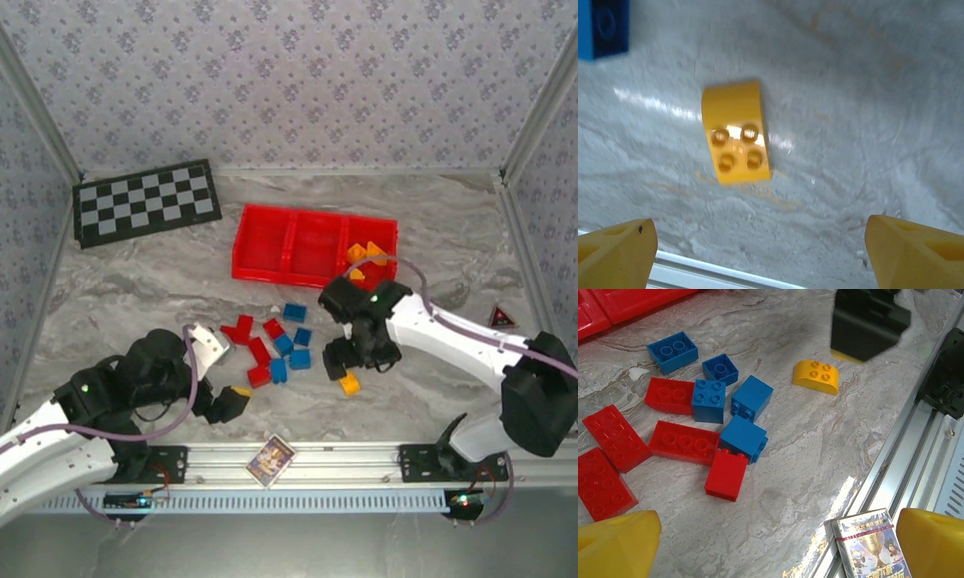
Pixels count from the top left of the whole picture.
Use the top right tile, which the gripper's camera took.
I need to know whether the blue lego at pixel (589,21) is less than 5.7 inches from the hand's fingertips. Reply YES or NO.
YES
